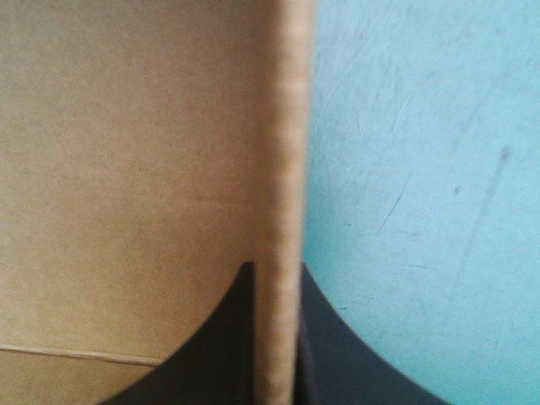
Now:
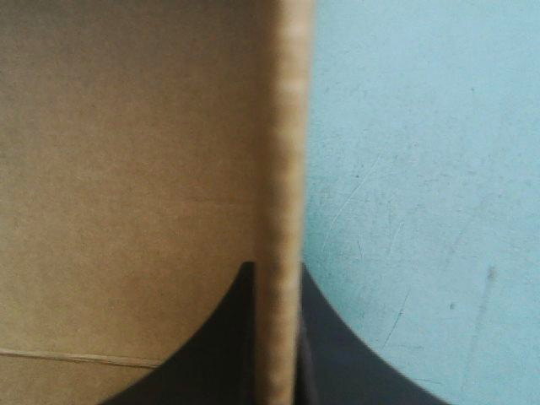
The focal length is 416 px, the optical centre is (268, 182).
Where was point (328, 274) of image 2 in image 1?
[320, 156]
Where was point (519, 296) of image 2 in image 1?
[533, 179]
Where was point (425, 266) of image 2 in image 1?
[432, 145]
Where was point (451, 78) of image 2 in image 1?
out of view
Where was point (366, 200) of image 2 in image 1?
[369, 67]
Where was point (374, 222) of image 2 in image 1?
[377, 94]
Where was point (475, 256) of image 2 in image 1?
[490, 134]
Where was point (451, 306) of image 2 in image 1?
[456, 190]
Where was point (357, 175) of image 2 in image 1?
[360, 36]
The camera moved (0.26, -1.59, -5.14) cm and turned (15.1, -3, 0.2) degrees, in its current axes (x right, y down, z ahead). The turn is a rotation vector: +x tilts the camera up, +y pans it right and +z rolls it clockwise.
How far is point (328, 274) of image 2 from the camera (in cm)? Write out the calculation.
Same point in image 1: (320, 156)
Lens distortion: small
With the camera's turn undone = (320, 156) rotated by (-15.1, 3, -0.2) degrees = (344, 267)
Parallax in x = 344 - 328 = 16 px
Pixels from centre = 344 - 268 = 76 px
Depth = (focal length * move right - pixels from centre * move ahead) / parallax = (416 * 0.26 - 76 * (-5.14)) / 16 = (108.16 - (-390.64)) / 16 = 498.8 / 16 = 31.2 cm
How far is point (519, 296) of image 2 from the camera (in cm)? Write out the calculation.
Same point in image 1: (533, 179)
Lens distortion: small
With the camera's turn undone = (533, 179) rotated by (-15.1, 3, -0.2) degrees = (575, 292)
Parallax in x = 575 - 519 = 56 px
Pixels from centre = 575 - 268 = 307 px
Depth = (focal length * move right - pixels from centre * move ahead) / parallax = (416 * 0.26 - 307 * (-5.14)) / 56 = (108.16 - (-1577.98)) / 56 = 1686.14 / 56 = 30.1 cm
